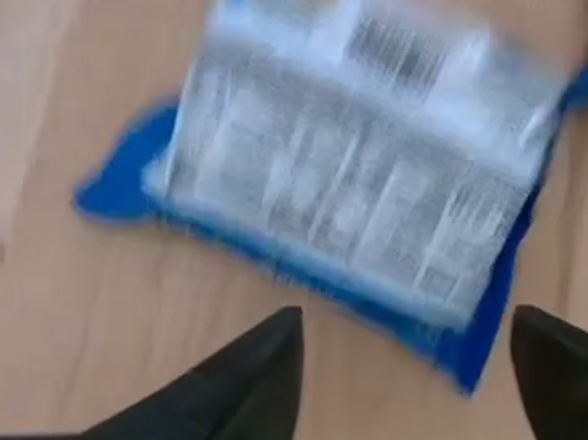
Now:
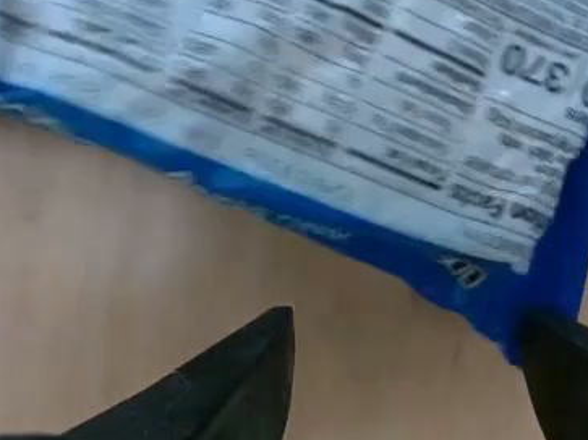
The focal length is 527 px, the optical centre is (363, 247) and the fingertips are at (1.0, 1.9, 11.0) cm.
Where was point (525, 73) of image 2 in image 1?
[462, 218]
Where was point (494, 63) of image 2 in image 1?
[444, 211]
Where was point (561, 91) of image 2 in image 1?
[482, 229]
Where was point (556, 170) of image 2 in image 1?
[480, 274]
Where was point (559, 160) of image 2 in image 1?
[482, 268]
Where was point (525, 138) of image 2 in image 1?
[462, 254]
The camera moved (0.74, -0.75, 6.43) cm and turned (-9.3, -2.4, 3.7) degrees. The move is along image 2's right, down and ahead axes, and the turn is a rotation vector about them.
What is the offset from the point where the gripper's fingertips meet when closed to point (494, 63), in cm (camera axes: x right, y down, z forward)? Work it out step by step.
In image 1: (444, 211)
Lens distortion: small
Corrected for the turn = (444, 211) rotated by (9.3, 2.4, -3.7) degrees = (464, 117)
Parallax in y = 117 - 63 = 54 px
Pixels from centre = 117 - 247 = -130 px
Depth = (focal length × move down - pixels from centre × move ahead) / parallax = (527 × (-0.75) - (-130) × 6.43) / 54 = (-395.25 - (-835.9)) / 54 = 440.65 / 54 = 8.2 cm
Right of the camera = (x - centre x) × depth / focal length = (494 - 363) × 8.2 / 527 = 2.0 cm
Down from the camera = (y - centre y) × depth / focal length = (63 - 247) × 8.2 / 527 = -2.9 cm
From the fingertips = (right, down, depth) - fingertips = (2.0, -2.9, 8.2) - (1.0, 1.9, 11.0) = (1.0, -4.8, -2.8) cm
Would the fingertips close on that exact spot? no
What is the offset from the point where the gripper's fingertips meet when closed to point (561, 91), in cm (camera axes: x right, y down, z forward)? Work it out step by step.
In image 1: (482, 229)
Lens distortion: small
Corrected for the turn = (482, 229) rotated by (9.3, 2.4, -3.7) degrees = (504, 133)
Parallax in x = 504 - 561 = -57 px
Pixels from centre = 504 - 363 = 141 px
Depth = (focal length × move right - pixels from centre × move ahead) / parallax = (527 × 0.74 - 141 × 6.43) / (-57) = (389.98 - 906.63) / (-57) = -516.65 / (-57) = 9.1 cm
Right of the camera = (x - centre x) × depth / focal length = (561 - 363) × 9.1 / 527 = 3.4 cm
Down from the camera = (y - centre y) × depth / focal length = (91 - 247) × 9.1 / 527 = -2.7 cm
From the fingertips = (right, down, depth) - fingertips = (3.4, -2.7, 9.1) - (1.0, 1.9, 11.0) = (2.4, -4.6, -1.9) cm
Would the fingertips close on that exact spot? no
